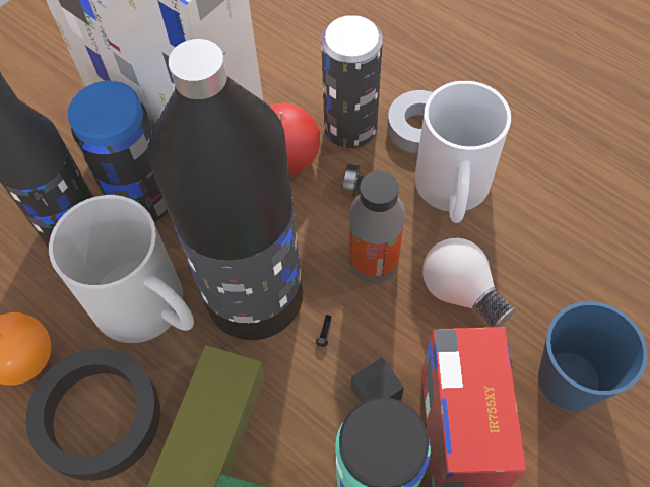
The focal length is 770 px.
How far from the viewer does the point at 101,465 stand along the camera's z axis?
1.973 feet

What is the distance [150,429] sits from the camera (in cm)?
62.0

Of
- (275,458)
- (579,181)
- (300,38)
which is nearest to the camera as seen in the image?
(275,458)

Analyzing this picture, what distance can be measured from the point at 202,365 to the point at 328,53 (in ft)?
0.929

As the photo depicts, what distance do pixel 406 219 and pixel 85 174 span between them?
0.319 m

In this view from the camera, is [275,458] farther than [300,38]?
No

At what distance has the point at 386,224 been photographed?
24.09 inches

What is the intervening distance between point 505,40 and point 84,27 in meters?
0.445

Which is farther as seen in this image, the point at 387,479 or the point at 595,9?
the point at 595,9

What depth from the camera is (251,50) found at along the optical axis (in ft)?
1.824

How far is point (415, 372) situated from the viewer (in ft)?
2.153

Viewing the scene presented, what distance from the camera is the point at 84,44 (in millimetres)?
638

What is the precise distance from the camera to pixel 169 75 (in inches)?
22.31

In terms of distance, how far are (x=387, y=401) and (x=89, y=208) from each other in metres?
0.286

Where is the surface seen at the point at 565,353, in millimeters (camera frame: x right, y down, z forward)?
(205, 94, 657)

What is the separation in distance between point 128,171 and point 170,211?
0.152 m

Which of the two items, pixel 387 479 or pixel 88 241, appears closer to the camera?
pixel 387 479

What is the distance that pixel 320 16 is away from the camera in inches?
33.53

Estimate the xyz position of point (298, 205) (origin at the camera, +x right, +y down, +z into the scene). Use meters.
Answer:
(-0.026, -0.037, 0.737)

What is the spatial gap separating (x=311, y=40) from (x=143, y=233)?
0.312 meters

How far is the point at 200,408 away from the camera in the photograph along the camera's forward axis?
611 mm

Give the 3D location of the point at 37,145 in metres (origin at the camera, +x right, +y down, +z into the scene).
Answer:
(-0.222, -0.075, 0.591)

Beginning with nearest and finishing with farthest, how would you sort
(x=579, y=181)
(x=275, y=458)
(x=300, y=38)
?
(x=275, y=458) < (x=579, y=181) < (x=300, y=38)
